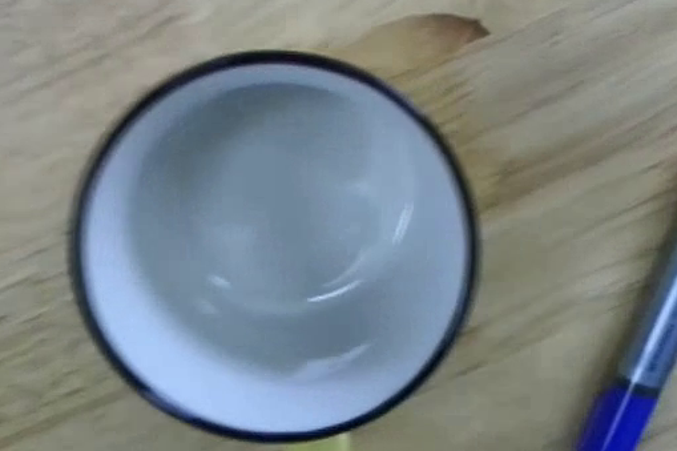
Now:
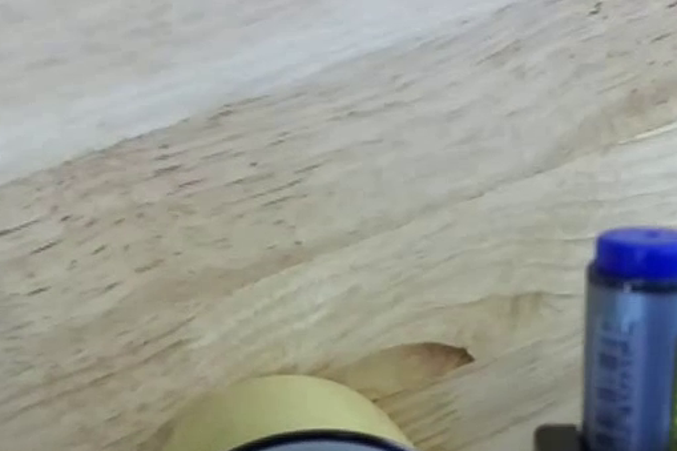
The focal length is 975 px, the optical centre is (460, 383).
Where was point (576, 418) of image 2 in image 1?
[606, 101]
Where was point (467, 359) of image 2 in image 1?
[481, 33]
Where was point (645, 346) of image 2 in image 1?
moved
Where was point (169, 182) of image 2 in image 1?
out of view
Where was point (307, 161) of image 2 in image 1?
out of view
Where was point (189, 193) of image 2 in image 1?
out of view
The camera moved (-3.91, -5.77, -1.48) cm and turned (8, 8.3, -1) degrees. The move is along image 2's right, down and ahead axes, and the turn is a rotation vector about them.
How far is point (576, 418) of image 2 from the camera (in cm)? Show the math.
In image 1: (606, 101)
Lens distortion: small
With the camera's turn undone = (606, 101) rotated by (-8, -8.3, 1) degrees = (465, 247)
Shift in y = 247 − 418 = -171 px
Pixels from centre = 247 − 383 = -136 px
Depth = (focal length × move down − pixels from centre × move ahead) ÷ shift = (975 × (-5.77) − (-136) × (-1.48)) ÷ (-171) = (-5625.75 − 201.28) ÷ (-171) = -5827.03 ÷ (-171) = 34.1 cm
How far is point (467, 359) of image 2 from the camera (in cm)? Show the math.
In image 1: (481, 33)
Lens distortion: small
With the camera's turn undone = (481, 33) rotated by (-8, -8.3, 1) degrees = (346, 178)
Shift in y = 178 − 359 = -181 px
Pixels from centre = 178 − 383 = -205 px
Depth = (focal length × move down − pixels from centre × move ahead) ÷ shift = (975 × (-5.77) − (-205) × (-1.48)) ÷ (-181) = (-5625.75 − 303.4) ÷ (-181) = -5929.15 ÷ (-181) = 32.8 cm
